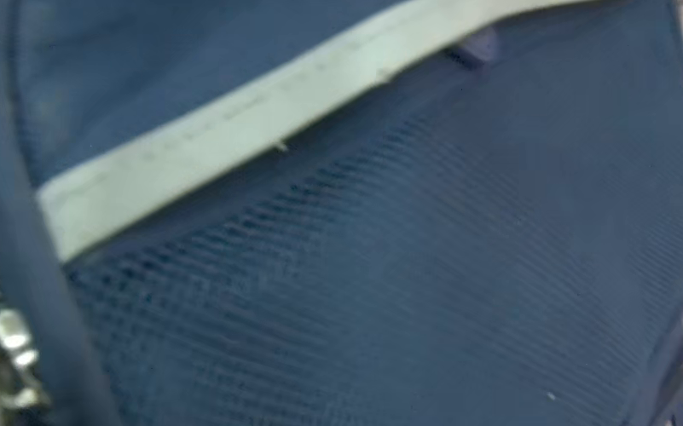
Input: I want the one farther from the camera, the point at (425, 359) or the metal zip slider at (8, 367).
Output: The point at (425, 359) is farther.
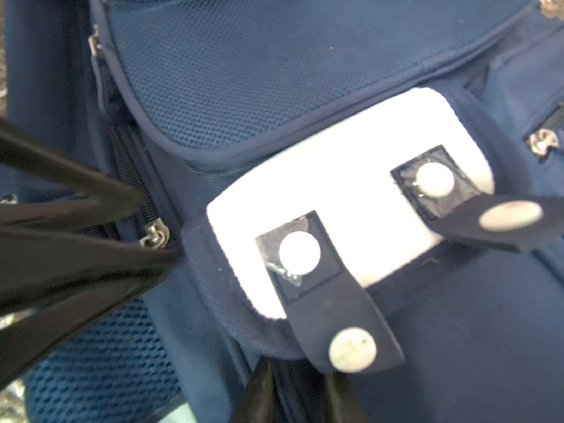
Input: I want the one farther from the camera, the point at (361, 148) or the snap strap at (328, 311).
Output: The point at (361, 148) is farther.
